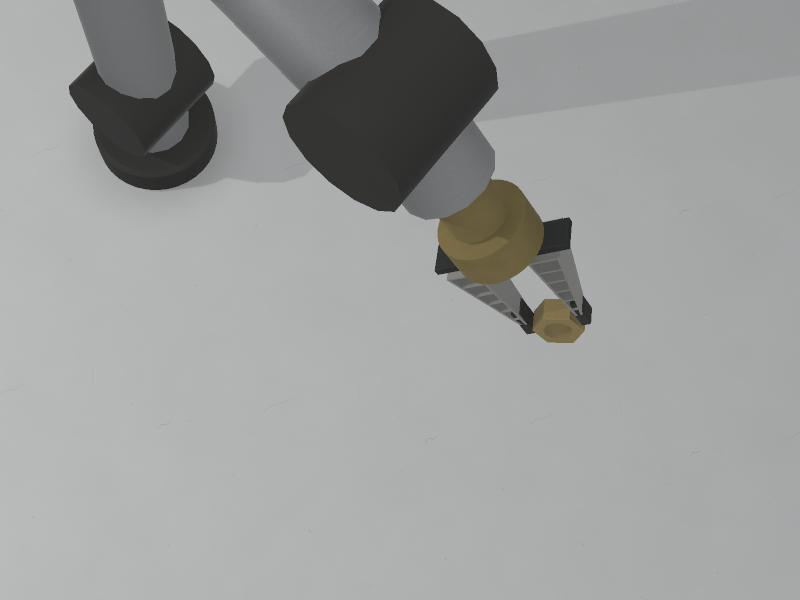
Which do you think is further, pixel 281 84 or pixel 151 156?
pixel 281 84

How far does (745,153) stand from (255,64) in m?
0.484

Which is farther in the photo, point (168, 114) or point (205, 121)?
point (205, 121)

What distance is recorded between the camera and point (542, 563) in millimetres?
1017

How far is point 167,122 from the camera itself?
1.024m

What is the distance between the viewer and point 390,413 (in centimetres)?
105.5

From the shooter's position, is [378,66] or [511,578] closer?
[378,66]

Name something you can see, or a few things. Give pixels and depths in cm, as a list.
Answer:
- nut (556,322): 83.8 cm

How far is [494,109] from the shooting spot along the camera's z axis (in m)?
1.162

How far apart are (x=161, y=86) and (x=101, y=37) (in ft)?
0.308

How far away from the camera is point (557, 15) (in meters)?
1.201

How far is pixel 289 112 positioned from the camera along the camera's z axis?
664mm

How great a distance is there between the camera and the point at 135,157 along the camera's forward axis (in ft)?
3.565

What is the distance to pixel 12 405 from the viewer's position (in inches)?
40.94

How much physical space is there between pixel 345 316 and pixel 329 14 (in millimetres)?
465

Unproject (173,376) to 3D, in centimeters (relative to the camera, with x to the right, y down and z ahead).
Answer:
(-20.0, 6.8, 105.6)

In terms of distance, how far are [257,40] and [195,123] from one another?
44.5 cm

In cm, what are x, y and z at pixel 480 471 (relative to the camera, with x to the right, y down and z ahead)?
(7.0, 15.0, 104.1)
